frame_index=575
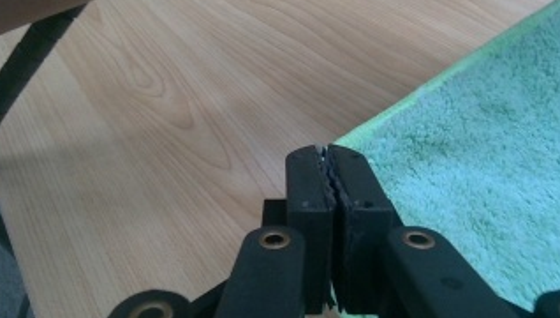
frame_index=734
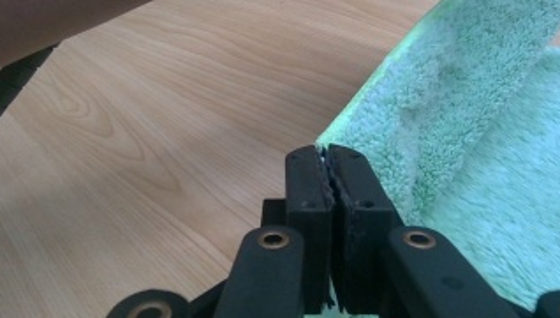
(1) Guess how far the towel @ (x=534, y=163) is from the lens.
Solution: 187 mm
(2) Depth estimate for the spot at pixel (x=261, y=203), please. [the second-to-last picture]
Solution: 180 mm
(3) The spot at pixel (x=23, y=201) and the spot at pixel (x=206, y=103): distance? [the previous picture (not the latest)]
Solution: 106 mm
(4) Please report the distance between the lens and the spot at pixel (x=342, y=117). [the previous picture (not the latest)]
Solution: 215 mm
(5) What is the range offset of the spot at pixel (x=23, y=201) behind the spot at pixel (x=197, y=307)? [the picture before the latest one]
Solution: 128 mm
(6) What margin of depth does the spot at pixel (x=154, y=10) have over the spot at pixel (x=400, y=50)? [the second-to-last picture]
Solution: 57 mm
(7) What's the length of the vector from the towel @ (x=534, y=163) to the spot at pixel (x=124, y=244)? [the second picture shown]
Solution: 207 mm
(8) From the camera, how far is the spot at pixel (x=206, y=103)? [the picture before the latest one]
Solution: 230 mm
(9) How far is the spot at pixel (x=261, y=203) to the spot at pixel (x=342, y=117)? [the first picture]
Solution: 71 mm
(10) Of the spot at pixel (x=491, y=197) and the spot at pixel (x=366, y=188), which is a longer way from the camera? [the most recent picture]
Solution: the spot at pixel (x=491, y=197)
